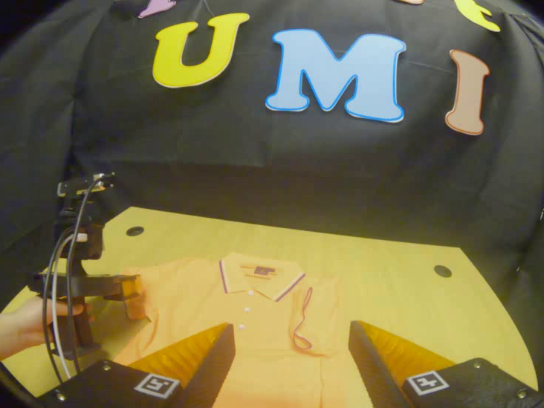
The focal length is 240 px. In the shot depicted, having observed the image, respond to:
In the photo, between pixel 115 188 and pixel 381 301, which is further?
pixel 115 188

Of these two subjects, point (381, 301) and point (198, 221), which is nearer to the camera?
point (381, 301)

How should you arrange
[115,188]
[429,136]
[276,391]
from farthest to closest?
[115,188] > [429,136] > [276,391]

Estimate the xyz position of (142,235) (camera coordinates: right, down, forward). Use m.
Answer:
(-0.348, 0.088, 0.562)

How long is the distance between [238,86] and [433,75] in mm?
522

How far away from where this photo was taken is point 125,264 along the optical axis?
1.445ft

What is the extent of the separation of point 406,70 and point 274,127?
1.303ft

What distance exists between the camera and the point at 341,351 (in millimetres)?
272

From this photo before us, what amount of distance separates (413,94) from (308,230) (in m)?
0.51

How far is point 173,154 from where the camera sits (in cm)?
64.8

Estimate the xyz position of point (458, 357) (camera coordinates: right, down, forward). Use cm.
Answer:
(30.3, 27.7, 21.3)

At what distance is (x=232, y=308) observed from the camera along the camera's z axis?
14.02 inches

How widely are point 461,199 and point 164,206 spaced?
0.91m

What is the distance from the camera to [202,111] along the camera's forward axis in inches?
23.45

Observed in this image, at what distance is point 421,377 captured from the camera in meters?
0.05

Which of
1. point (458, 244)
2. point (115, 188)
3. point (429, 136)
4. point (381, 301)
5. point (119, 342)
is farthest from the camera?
point (115, 188)

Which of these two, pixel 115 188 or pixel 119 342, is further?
pixel 115 188

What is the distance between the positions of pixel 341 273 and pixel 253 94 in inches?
21.03

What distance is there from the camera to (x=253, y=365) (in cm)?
25.0

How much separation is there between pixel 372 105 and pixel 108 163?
33.64 inches

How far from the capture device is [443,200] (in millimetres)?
535

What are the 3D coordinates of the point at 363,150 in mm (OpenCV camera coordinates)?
(223, -154, 543)

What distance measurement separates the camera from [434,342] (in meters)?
0.26
